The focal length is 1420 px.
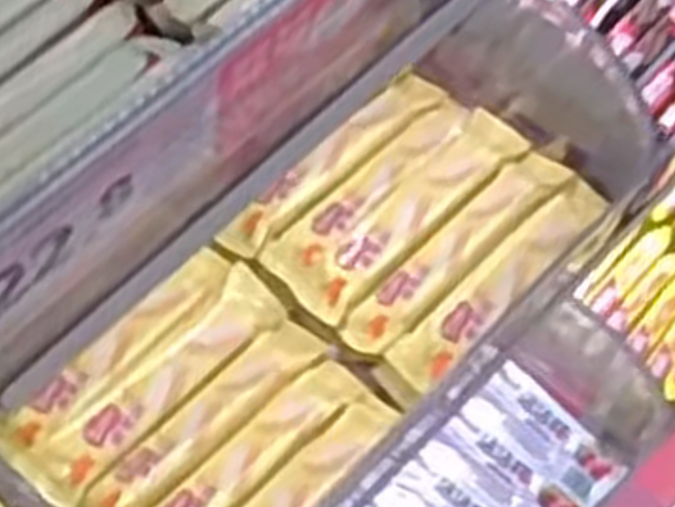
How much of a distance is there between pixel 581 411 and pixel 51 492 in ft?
1.430

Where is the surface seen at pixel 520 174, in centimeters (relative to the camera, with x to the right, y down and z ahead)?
(9.7, -4.1, 74.8)

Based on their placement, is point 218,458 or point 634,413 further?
point 634,413

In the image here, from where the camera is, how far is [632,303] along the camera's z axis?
3.162ft

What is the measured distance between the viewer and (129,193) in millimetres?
435

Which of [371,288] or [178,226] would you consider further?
[371,288]

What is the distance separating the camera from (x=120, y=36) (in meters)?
0.475

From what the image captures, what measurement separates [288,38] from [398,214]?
0.968ft

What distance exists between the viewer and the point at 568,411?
0.993m

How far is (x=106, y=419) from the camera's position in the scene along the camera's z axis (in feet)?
2.313

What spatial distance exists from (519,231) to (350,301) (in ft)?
0.312

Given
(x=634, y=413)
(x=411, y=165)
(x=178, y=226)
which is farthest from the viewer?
(x=634, y=413)

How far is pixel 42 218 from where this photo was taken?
416 millimetres

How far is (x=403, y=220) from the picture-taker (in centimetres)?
74.0

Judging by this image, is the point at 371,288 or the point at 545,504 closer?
the point at 371,288

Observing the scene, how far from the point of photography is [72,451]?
0.698m

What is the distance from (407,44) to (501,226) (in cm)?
20.5

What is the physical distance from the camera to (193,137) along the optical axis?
0.443m

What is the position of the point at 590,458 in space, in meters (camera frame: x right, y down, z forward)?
(0.178, 0.144, 0.980)

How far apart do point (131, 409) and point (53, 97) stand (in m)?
0.272

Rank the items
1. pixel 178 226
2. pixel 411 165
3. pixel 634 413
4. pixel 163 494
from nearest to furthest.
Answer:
pixel 178 226 < pixel 163 494 < pixel 411 165 < pixel 634 413

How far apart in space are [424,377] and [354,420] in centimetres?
4.1

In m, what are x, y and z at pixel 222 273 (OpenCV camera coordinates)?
(-0.059, 0.011, 0.746)
